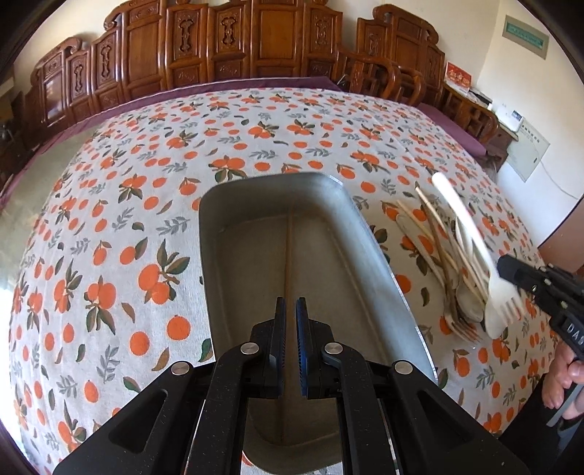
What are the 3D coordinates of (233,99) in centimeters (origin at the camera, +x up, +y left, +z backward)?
(34.0, 13.3, -42.0)

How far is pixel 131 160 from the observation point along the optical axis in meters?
0.275

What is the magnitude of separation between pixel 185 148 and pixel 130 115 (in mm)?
328

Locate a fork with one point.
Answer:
[502,293]

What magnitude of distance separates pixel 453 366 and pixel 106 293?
0.348 metres

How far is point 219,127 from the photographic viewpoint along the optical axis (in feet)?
1.097

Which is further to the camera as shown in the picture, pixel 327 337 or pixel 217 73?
pixel 217 73

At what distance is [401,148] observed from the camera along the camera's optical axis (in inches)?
14.25

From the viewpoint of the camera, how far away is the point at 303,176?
0.642 feet

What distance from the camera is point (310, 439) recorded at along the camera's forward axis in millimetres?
121

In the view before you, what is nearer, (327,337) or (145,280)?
(327,337)

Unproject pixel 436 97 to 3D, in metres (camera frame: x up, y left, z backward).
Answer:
(1.053, -1.011, -1.056)

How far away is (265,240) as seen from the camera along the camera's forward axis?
0.695ft

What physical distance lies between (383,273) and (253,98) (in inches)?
19.04

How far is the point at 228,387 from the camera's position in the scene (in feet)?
0.195

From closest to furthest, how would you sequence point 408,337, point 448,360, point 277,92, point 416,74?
point 408,337, point 448,360, point 277,92, point 416,74

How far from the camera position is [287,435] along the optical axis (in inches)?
4.81

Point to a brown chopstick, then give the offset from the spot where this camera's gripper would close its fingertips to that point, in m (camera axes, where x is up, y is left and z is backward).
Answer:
(288,256), offset (0.028, 0.003, -0.075)

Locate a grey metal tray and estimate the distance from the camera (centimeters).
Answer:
(369, 234), 16.2 centimeters

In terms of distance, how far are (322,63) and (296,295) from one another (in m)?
1.270
